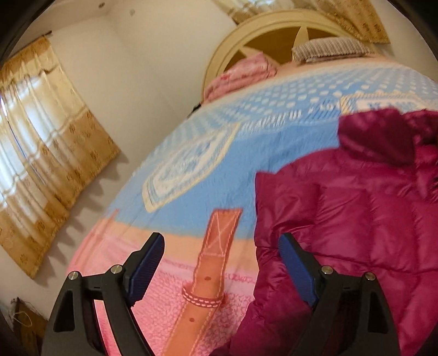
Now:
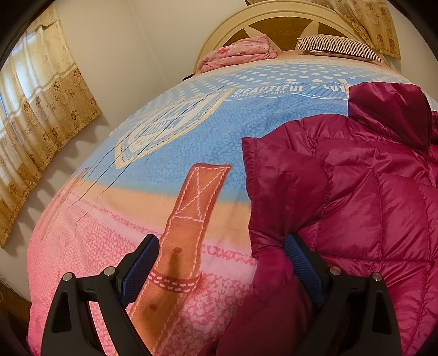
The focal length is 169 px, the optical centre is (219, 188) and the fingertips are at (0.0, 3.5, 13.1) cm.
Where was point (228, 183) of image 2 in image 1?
[241, 224]
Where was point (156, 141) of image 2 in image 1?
[179, 186]
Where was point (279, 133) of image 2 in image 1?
[279, 173]
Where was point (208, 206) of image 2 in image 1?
[227, 244]
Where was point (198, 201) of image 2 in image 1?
[219, 240]
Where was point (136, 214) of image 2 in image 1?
[172, 253]
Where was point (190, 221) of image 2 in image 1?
[215, 256]
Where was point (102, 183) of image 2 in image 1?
[137, 227]
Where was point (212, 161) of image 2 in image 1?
[228, 206]
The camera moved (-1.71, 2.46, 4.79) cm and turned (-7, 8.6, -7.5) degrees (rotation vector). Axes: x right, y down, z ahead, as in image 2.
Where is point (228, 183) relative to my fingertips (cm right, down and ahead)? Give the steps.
Same point in image 1: (241, 224)
Lens distortion: small
With the camera's turn undone = (241, 224) rotated by (7, -8.6, 7.5) degrees = (212, 204)
Shift in y = 204 − 183 = 21 px
Pixels from centre = 204 − 188 = 16 px
Depth = (focal length × move down − pixels from centre × move ahead) / shift = (169 × 2.46 − 16 × 4.79) / 21 = (415.74 − 76.64) / 21 = 339.1 / 21 = 16.1 cm
Right of the camera = (x − centre x) × depth / focal length = (228 − 219) × 16.1 / 169 = 0.9 cm
Down from the camera = (y − centre y) × depth / focal length = (183 − 188) × 16.1 / 169 = -0.5 cm
From the fingertips = (right, down, depth) − fingertips = (0.9, -0.5, 16.1) − (0.0, 3.5, 13.1) = (0.9, -4.0, 3.0) cm
Between the fingers? no
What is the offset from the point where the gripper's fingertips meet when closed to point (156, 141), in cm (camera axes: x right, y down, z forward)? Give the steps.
Same point in image 1: (179, 186)
Lens distortion: too large to triangulate
Estimated depth ≈ 29.0 cm
Right of the camera ≈ -11.8 cm
Down from the camera ≈ -8.8 cm
From the fingertips = (right, down, depth) − fingertips = (-11.8, -8.8, 29.0) − (0.0, 3.5, 13.1) = (-11.8, -12.3, 15.9) cm
Between the fingers? no
